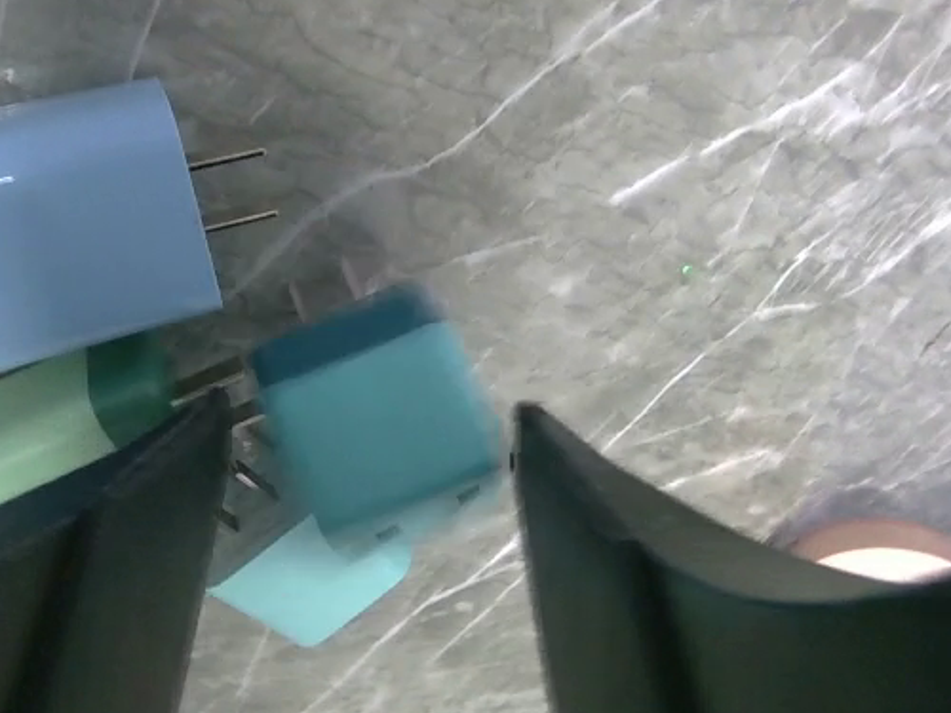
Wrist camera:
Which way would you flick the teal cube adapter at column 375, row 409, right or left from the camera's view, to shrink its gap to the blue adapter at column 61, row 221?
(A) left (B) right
(A)
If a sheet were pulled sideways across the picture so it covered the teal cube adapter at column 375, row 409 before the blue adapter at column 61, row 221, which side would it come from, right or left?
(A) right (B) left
(A)
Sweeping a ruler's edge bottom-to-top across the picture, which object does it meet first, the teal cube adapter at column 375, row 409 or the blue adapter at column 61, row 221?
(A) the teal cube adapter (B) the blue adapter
(A)
